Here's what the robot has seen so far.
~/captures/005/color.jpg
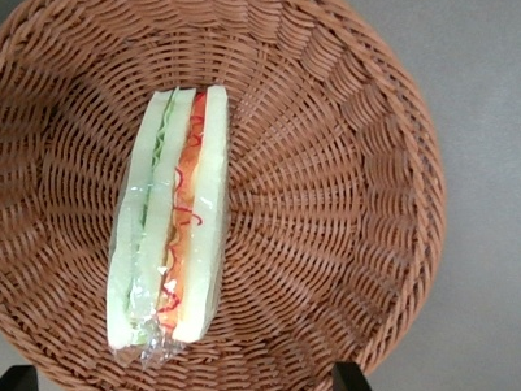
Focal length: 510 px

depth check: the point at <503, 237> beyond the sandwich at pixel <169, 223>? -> Yes.
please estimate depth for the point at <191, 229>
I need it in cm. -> About 24.9 cm.
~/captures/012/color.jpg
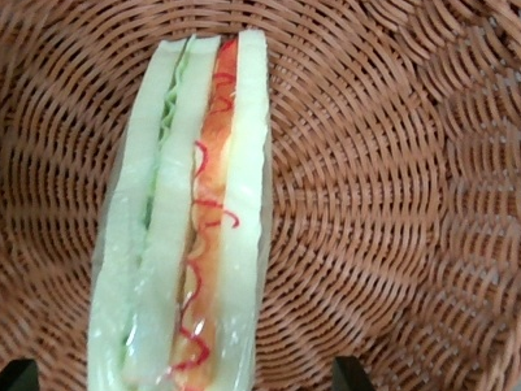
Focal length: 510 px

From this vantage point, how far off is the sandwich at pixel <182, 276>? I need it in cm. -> About 14.9 cm.
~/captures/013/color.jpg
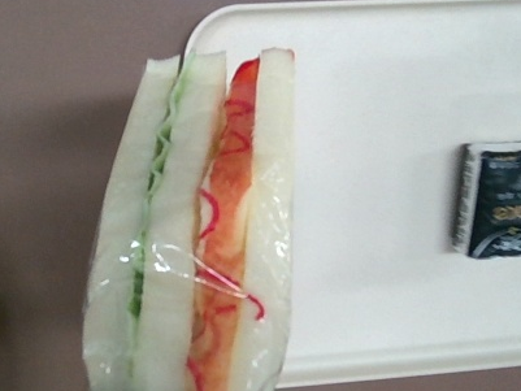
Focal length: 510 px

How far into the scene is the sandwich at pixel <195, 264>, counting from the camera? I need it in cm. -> About 11.4 cm.
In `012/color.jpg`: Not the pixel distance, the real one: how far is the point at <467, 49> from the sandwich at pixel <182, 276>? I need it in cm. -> About 14.0 cm.
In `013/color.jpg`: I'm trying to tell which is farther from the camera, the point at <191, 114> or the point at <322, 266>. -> The point at <322, 266>.
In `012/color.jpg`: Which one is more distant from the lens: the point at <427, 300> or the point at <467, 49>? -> The point at <427, 300>.
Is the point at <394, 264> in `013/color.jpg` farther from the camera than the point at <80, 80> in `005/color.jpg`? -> Yes.
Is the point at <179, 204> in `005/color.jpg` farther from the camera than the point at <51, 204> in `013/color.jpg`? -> No.
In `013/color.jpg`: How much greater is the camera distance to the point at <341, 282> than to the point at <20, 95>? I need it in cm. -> About 6.3 cm.
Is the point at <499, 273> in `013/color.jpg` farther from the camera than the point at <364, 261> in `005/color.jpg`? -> Yes.
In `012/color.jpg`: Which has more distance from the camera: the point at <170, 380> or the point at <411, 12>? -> The point at <411, 12>.
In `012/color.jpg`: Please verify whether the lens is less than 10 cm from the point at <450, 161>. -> No.
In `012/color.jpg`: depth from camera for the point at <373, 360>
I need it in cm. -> About 25.5 cm.
